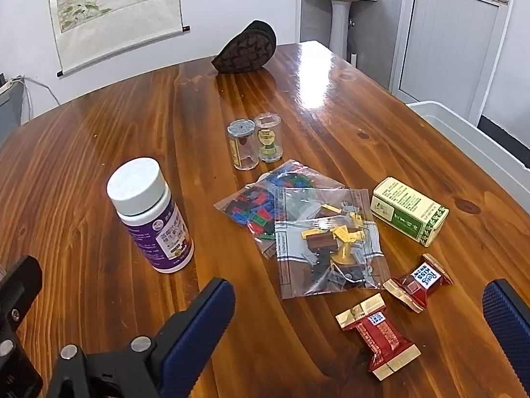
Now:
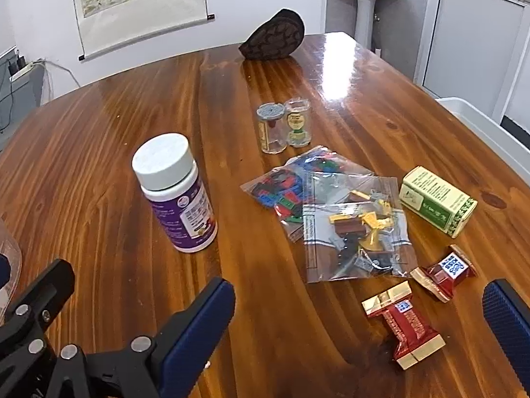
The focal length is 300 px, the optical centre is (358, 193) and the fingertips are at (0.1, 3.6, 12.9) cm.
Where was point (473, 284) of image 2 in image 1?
[448, 292]
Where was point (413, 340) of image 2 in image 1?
[387, 351]
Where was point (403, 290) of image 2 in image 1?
[375, 302]
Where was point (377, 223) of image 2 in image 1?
[349, 237]
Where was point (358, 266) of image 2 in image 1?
[331, 280]
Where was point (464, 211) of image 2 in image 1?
[436, 220]
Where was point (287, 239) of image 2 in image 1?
[261, 256]
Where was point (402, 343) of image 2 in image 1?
[376, 355]
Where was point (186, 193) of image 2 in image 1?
[160, 216]
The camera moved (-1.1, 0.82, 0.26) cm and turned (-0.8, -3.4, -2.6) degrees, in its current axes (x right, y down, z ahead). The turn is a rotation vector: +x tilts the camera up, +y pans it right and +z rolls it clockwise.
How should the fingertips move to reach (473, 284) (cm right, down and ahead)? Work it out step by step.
In image 1: (448, 292)
Lens distortion: too large to triangulate
Depth ≈ 23.9 cm
Right of the camera ≈ 10.0 cm
Down from the camera ≈ 8.0 cm
Offset = (right, down, depth) − fingertips = (10.0, 8.0, 23.9) − (0.1, 3.6, 12.9) = (9.9, 4.4, 11.0) cm
If I closed now, would that point be between the fingertips? no
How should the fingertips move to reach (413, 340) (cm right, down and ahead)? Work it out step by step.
In image 1: (387, 351)
Lens distortion: too large to triangulate
Depth ≈ 18.8 cm
Right of the camera ≈ 3.8 cm
Down from the camera ≈ 10.2 cm
Offset = (right, down, depth) − fingertips = (3.8, 10.2, 18.8) − (0.1, 3.6, 12.9) = (3.7, 6.6, 5.9) cm
If I closed now, would that point be between the fingertips? no
